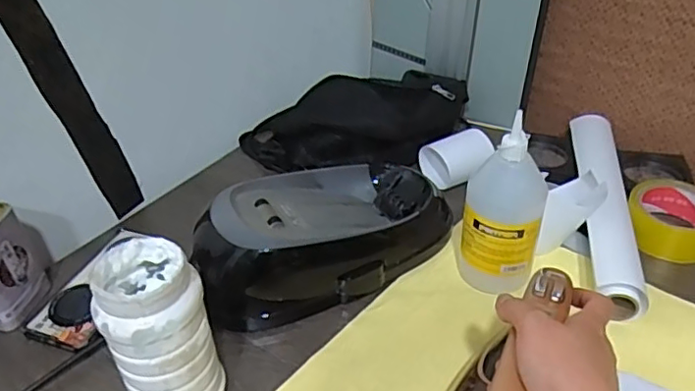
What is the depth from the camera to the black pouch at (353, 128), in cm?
81.9
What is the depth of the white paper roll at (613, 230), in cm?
69.9
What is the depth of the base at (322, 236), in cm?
64.4
